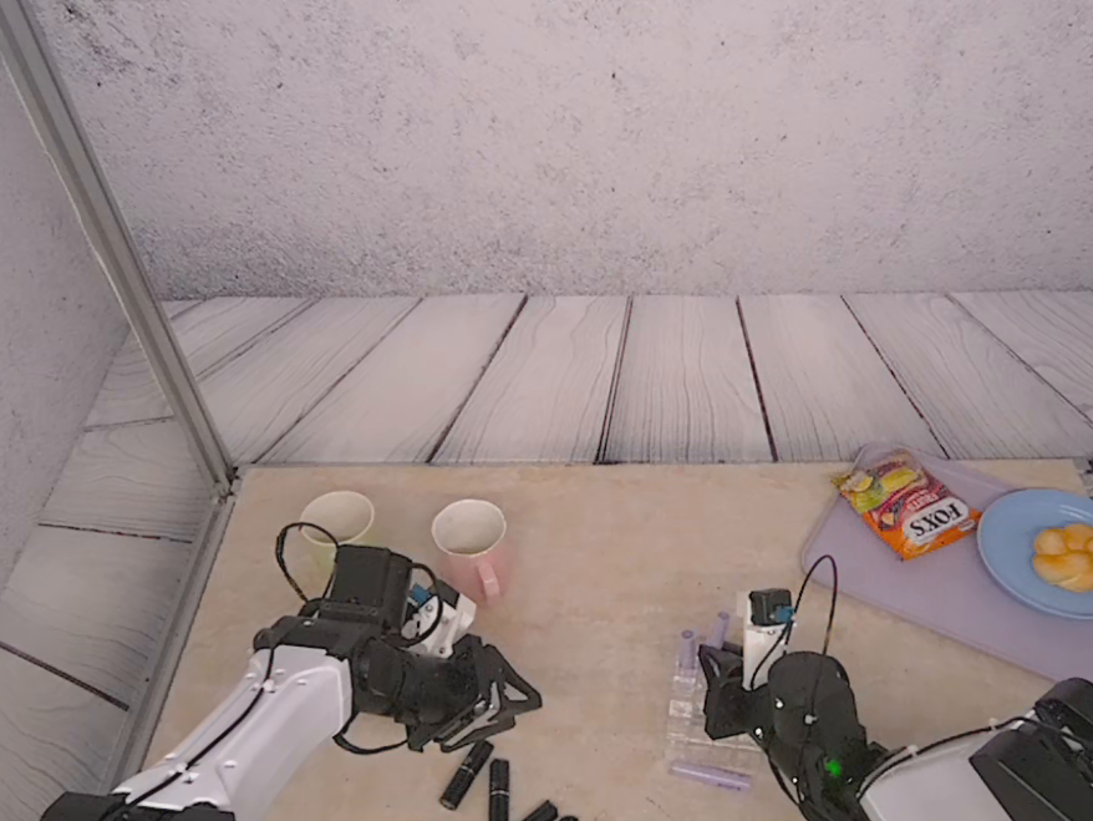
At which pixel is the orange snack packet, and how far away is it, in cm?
(915, 515), 113.5 cm
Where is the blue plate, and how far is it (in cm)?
(1053, 551), 109.7 cm
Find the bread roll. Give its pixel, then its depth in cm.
(1074, 557), 108.9 cm
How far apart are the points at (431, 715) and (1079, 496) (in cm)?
89.3
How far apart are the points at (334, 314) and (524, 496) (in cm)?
31.9
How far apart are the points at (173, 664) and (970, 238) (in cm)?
100.1
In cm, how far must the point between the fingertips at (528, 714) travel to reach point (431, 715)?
11.6
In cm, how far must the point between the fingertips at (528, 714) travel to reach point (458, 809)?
14.6
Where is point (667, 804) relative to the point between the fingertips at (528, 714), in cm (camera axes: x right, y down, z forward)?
13.2, 10.2, 7.0
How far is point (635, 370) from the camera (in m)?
1.157
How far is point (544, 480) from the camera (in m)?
1.232
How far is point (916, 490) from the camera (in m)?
1.156
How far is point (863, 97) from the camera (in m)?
0.913
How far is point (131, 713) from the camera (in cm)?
106.0
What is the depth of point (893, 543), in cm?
113.2
